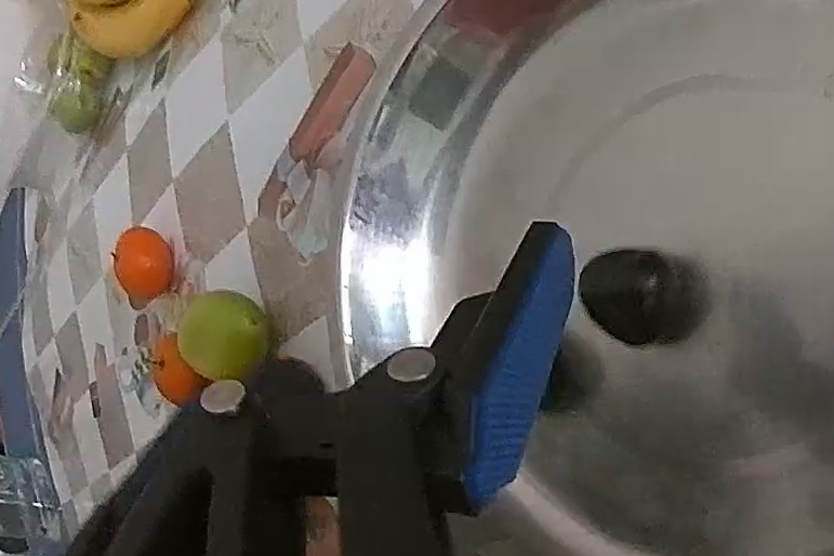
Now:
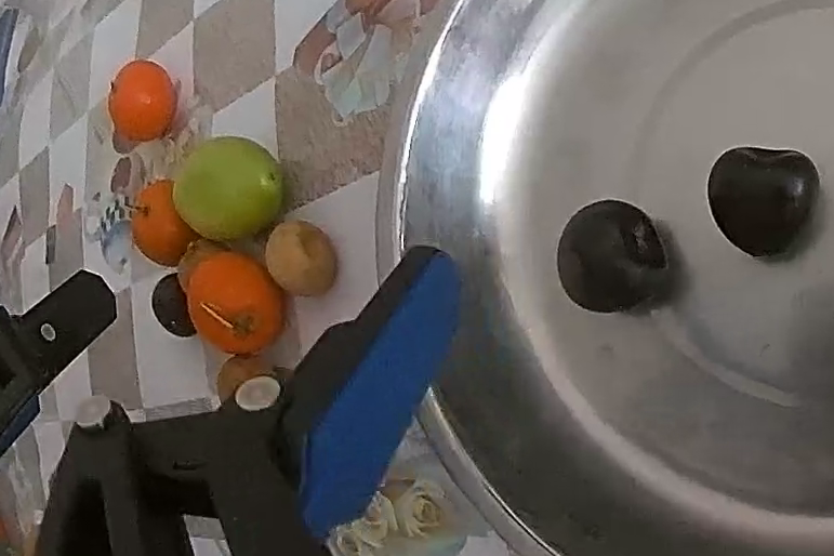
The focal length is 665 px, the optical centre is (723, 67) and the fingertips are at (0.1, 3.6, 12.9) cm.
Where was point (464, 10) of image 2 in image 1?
[366, 157]
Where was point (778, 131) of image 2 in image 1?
[658, 224]
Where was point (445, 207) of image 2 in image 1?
[386, 336]
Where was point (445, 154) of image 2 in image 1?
[377, 288]
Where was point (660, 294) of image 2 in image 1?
[585, 389]
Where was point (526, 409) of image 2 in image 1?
[490, 515]
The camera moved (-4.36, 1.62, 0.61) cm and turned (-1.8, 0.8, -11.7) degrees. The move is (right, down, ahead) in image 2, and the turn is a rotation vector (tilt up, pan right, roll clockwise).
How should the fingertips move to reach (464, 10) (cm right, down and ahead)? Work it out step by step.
In image 1: (366, 157)
Lens distortion: too large to triangulate
Depth by eye ≈ 18.2 cm
Right of the camera ≈ -7.5 cm
Down from the camera ≈ -1.7 cm
From the fingertips = (right, down, depth) - fingertips = (-7.5, -1.7, 18.2) - (0.1, 3.6, 12.9) = (-7.6, -5.3, 5.3) cm
Would closing now pinch that exact spot? no
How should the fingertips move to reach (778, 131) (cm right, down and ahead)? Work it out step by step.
In image 1: (658, 224)
Lens distortion: small
Corrected for the turn = (658, 224) rotated by (1.8, -0.8, 11.7) degrees = (621, 185)
Shift in x = 621 - 778 = -157 px
Pixels from centre = 621 - 723 = -102 px
Depth = (focal length * move right - pixels from centre * move ahead) / shift = (665 * (-4.36) - (-102) * 0.61) / (-157) = (-2899.4 - (-62.22)) / (-157) = -2837.18 / (-157) = 18.1 cm
Right of the camera = (x - centre x) * depth / focal length = (778 - 723) * 18.1 / 665 = 1.5 cm
Down from the camera = (y - centre y) * depth / focal length = (131 - 67) * 18.1 / 665 = 1.7 cm
From the fingertips = (right, down, depth) - fingertips = (1.5, 1.7, 18.1) - (0.1, 3.6, 12.9) = (1.4, -1.9, 5.2) cm
Would closing now pinch that exact spot? no
